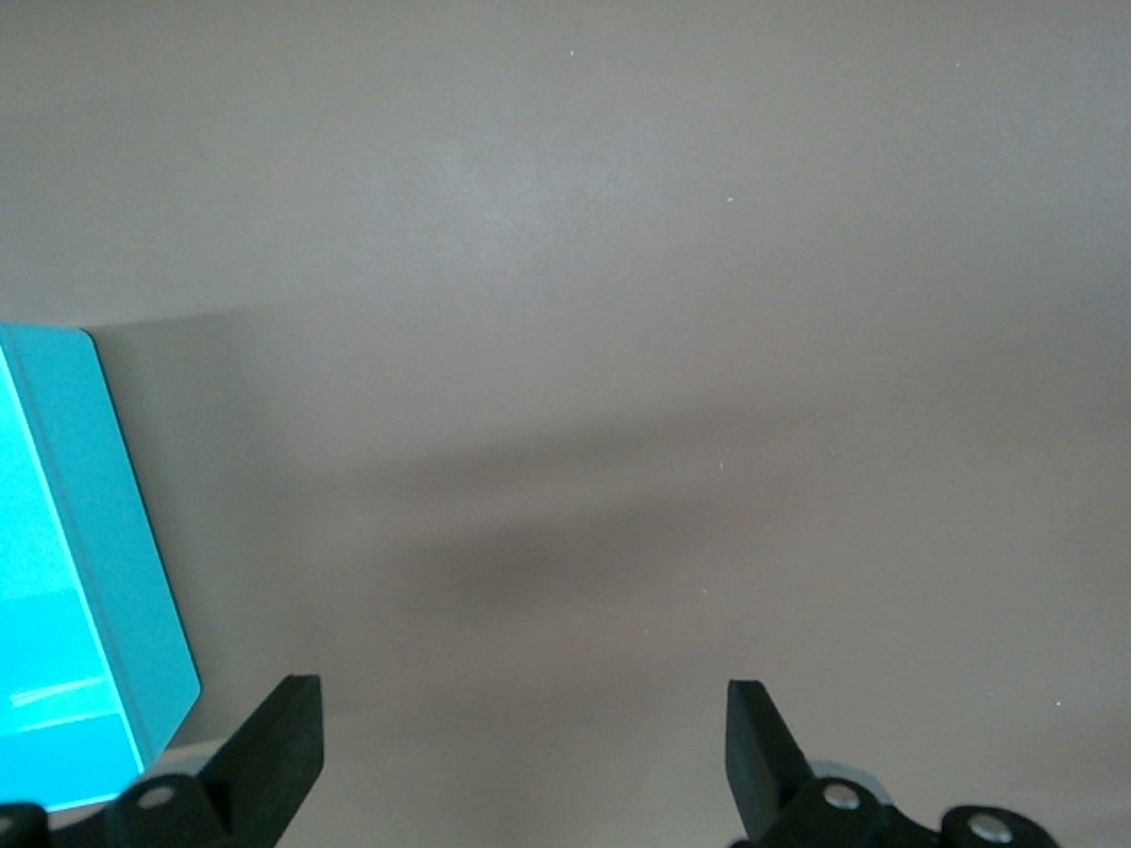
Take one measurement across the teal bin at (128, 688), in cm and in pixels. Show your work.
Actual size ≈ 30.1 cm
Edges: (99, 366), (99, 799)
Size in pixels = 799 − 366 = 433 px
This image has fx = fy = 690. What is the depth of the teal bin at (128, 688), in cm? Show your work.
Distance = focal length × actual size ÷ size in pixels = 690 × 30.1 ÷ 433 = 48.0 cm
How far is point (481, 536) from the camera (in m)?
0.542
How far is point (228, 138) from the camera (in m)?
0.474
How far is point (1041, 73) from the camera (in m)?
0.496
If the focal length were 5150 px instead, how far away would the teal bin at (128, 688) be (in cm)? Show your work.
Distance = focal length × actual size ÷ size in pixels = 5150 × 30.1 ÷ 433 = 358.0 cm
